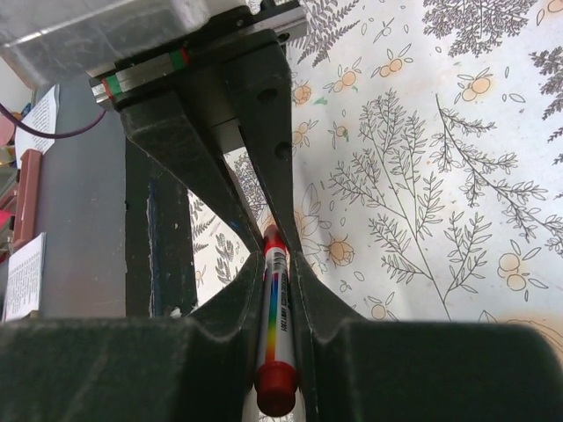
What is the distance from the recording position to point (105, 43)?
0.067 metres

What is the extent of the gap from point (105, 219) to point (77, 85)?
1.164 ft

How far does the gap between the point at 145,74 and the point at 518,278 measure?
19.3 centimetres

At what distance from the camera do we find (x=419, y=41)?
0.235 m

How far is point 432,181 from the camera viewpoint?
0.690ft

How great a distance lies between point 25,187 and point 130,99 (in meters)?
0.728

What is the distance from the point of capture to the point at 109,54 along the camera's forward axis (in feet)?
0.225

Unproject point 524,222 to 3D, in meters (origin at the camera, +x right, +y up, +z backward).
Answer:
(0.126, -0.004, -0.177)

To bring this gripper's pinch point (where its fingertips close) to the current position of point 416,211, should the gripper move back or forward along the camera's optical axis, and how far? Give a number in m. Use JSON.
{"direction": "forward", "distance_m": 0.064}

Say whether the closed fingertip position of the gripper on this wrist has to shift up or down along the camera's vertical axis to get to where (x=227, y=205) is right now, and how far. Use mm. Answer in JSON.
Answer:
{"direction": "up", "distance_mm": 24}

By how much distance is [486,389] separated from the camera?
3.1 centimetres

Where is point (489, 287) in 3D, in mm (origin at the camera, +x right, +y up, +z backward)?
(110, -38, -181)

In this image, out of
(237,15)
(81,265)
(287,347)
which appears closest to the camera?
(287,347)

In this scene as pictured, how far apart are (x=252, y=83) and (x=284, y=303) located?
0.073 meters

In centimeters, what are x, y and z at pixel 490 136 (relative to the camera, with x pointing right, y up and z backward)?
(11.9, 4.5, -19.5)

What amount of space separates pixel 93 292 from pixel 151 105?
1.362ft

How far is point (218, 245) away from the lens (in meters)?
0.317

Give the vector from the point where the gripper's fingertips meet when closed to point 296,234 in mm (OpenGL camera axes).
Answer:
(9, 9, -34)

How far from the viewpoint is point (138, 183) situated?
1.427 feet

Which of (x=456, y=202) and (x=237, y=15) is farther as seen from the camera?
(x=456, y=202)

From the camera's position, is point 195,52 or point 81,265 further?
point 81,265

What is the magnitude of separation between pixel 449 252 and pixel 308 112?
156mm

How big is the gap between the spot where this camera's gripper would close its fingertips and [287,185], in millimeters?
36

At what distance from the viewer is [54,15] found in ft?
0.203

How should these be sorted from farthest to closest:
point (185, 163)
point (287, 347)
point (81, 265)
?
point (81, 265) → point (185, 163) → point (287, 347)

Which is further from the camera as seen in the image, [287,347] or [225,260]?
[225,260]

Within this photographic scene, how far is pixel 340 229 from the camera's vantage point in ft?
0.797
